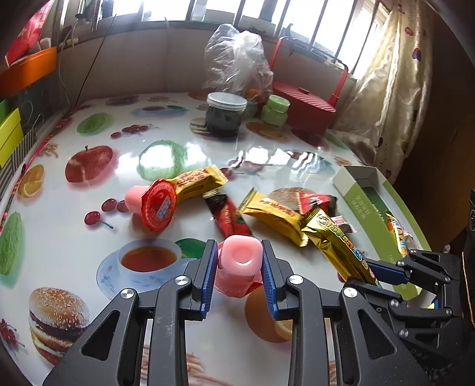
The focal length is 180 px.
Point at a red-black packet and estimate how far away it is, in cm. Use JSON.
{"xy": [229, 215], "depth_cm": 16.9}
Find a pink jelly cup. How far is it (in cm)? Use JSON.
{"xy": [240, 269], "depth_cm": 9.8}
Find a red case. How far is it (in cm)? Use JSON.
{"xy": [306, 107], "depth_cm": 37.2}
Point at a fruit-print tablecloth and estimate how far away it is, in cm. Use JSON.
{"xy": [89, 255], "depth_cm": 12.5}
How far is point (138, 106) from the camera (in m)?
0.33
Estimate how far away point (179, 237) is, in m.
0.17
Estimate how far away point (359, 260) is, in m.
0.11
